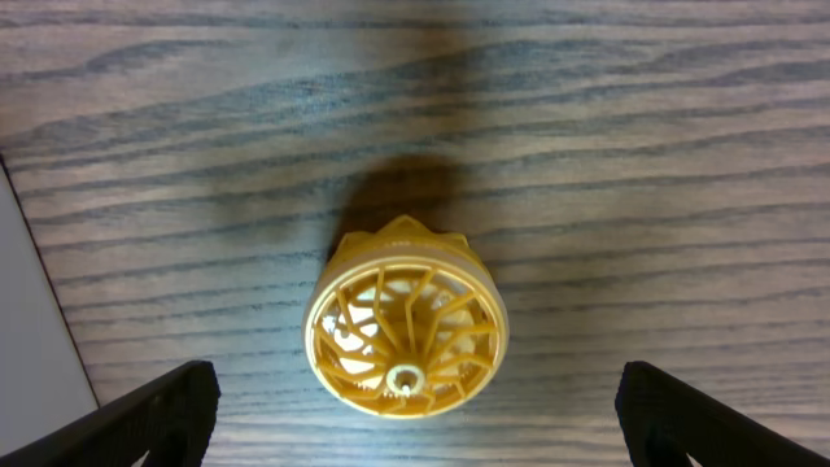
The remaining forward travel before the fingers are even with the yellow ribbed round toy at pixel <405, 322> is 0.010 metres.
